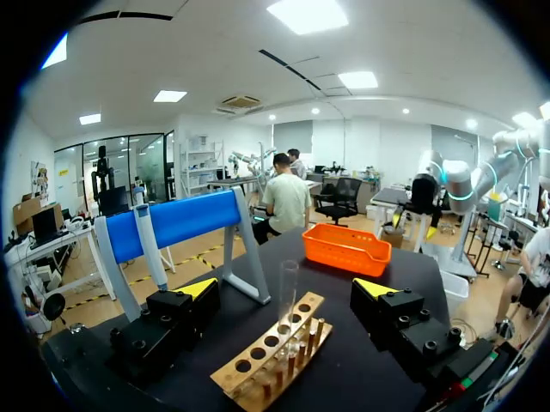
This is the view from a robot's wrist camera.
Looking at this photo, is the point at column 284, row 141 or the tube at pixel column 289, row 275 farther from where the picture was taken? The point at column 284, row 141.
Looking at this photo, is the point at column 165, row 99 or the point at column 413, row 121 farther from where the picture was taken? The point at column 413, row 121.
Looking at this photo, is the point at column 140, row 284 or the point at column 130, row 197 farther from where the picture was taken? The point at column 130, row 197.
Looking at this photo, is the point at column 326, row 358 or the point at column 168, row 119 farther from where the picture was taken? The point at column 168, row 119.
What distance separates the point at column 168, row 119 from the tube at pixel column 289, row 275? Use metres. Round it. 5.8 m.
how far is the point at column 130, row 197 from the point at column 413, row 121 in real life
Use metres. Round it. 8.4 m.
